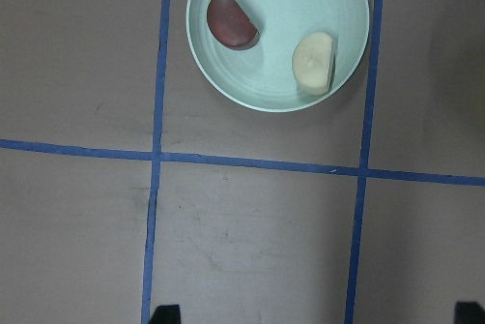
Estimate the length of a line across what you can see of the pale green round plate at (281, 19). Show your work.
True size ≈ 19.9 cm
Edge pixels: (186, 19), (368, 19)
Size in pixels = 368 − 186 = 182 px
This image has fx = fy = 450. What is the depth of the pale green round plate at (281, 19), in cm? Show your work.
Distance from the camera = focal length × true size ÷ size in pixels = 450 × 19.9 ÷ 182 = 49.2 cm
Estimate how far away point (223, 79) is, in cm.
50.8
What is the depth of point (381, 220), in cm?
52.2
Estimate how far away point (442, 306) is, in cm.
52.6
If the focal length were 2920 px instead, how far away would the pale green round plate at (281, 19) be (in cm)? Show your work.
Distance from the camera = focal length × true size ÷ size in pixels = 2920 × 19.9 ÷ 182 = 319.3 cm
